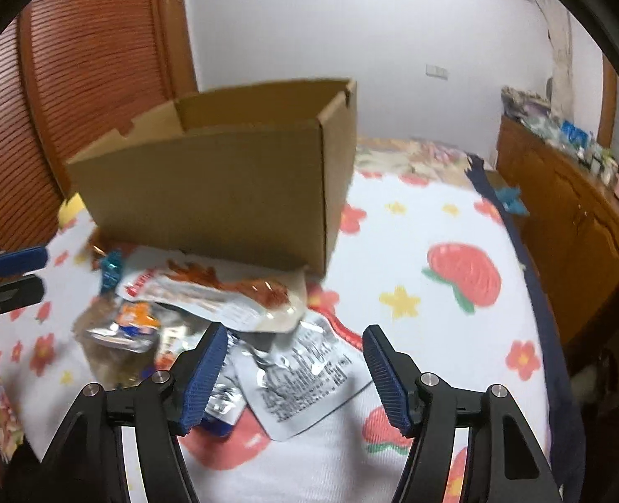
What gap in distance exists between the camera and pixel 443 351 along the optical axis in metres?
0.152

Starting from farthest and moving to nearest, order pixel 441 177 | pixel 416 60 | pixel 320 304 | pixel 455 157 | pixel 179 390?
pixel 416 60 → pixel 455 157 → pixel 441 177 → pixel 320 304 → pixel 179 390

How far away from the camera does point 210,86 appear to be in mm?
1805

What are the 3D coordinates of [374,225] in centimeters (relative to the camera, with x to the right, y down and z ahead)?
(6.6, -2.6, 25.4)

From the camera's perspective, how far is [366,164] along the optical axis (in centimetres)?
104.0

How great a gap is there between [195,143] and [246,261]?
11.1cm

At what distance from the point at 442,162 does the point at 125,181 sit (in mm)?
1257

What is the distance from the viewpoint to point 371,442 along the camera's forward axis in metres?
0.115

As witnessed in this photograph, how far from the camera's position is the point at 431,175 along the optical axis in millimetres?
966

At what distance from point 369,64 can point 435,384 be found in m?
2.053

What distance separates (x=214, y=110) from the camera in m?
0.351

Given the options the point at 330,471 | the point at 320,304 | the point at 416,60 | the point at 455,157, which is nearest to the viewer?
the point at 330,471

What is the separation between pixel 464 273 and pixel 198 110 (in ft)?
1.443

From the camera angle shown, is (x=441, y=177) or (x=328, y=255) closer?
(x=328, y=255)

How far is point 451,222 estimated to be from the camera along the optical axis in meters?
0.252

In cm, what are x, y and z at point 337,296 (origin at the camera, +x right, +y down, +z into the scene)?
(2.2, 3.4, 19.4)

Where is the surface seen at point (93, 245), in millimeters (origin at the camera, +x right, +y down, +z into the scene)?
(-263, -10, 231)

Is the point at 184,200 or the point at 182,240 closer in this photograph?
the point at 184,200

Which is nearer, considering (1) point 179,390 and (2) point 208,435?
(1) point 179,390

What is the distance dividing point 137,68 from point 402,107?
1.777 m

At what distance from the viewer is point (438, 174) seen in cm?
97.1

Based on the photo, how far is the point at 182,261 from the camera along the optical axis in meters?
0.227

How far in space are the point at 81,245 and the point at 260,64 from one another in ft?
6.616
